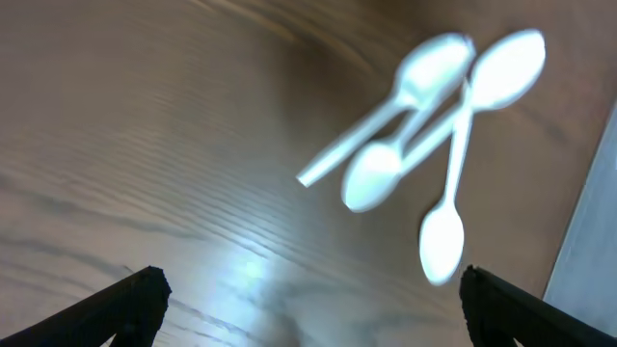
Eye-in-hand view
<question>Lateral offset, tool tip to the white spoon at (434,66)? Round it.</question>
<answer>10cm right</answer>
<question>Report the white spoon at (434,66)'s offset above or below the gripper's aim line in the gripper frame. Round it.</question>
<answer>4cm up</answer>
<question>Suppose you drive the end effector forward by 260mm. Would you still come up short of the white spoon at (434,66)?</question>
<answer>No</answer>
